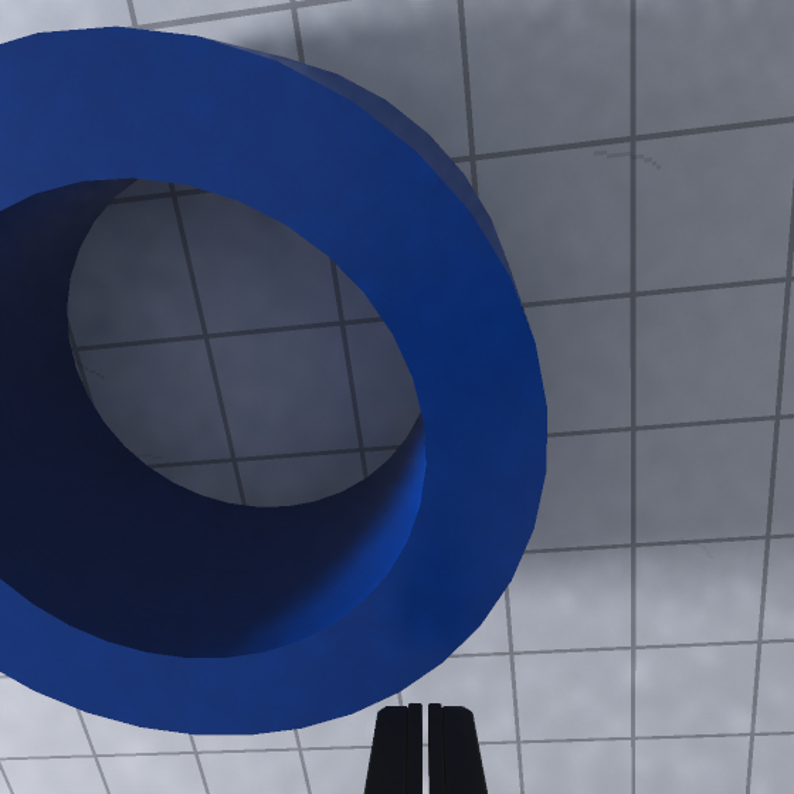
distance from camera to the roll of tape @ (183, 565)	14 centimeters.
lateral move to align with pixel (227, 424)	Left: 4 centimeters.
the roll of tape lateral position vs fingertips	Left: 5 centimeters.
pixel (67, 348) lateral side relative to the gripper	Left.
